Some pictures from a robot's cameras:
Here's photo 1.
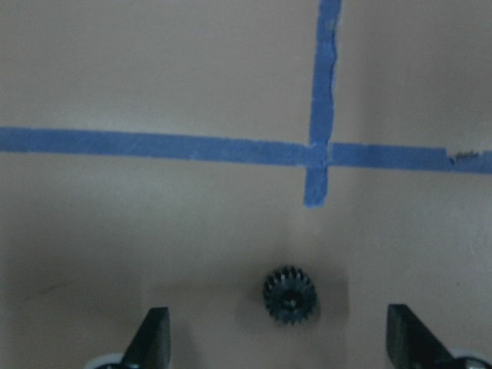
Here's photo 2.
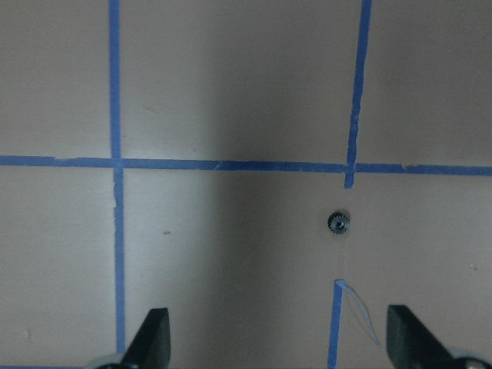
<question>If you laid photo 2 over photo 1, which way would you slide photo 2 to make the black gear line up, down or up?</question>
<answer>Down.</answer>
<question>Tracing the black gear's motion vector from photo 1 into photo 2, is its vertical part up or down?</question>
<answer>Up.</answer>
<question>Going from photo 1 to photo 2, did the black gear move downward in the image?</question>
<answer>No.</answer>
